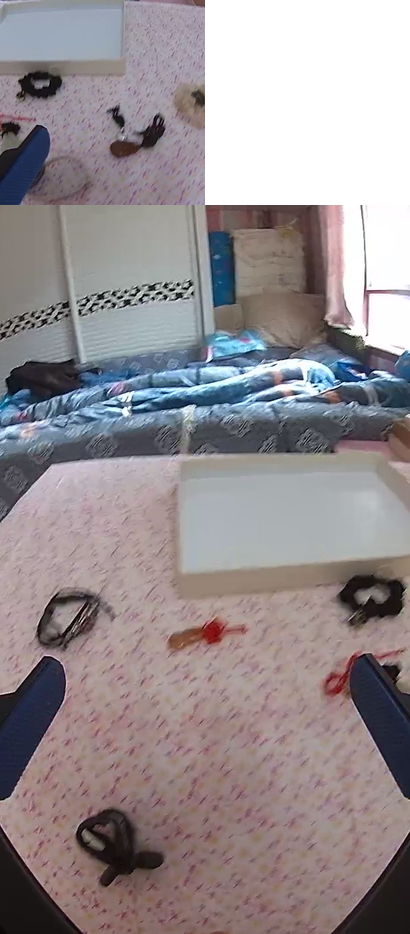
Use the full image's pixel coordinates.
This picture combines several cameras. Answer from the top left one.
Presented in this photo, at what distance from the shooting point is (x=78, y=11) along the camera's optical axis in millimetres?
524

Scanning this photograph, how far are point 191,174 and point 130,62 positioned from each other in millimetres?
221

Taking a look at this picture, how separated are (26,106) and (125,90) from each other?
0.517 ft

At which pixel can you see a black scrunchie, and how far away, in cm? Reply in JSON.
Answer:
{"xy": [40, 84], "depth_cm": 37.2}

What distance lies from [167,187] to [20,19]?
50.6 cm

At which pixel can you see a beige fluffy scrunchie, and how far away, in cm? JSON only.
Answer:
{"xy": [201, 106], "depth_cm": 28.8}

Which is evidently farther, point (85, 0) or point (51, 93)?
point (85, 0)

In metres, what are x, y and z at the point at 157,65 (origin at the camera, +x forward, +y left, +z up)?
(0.378, -0.095, 0.063)

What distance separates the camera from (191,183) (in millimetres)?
239

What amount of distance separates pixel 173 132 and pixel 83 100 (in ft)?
0.455

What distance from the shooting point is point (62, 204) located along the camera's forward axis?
0.241 m

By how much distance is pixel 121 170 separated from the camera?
0.264 m

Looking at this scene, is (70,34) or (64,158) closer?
(64,158)

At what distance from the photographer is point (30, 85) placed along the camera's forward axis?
0.357m

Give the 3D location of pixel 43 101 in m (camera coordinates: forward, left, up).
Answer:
(0.346, 0.093, -0.002)

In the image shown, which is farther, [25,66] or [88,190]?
[25,66]

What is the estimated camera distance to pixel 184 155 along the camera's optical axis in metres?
0.265

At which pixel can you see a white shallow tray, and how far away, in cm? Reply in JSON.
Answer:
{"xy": [119, 65], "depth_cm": 35.5}

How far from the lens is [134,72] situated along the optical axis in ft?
1.220

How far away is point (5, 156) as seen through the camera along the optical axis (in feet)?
0.287
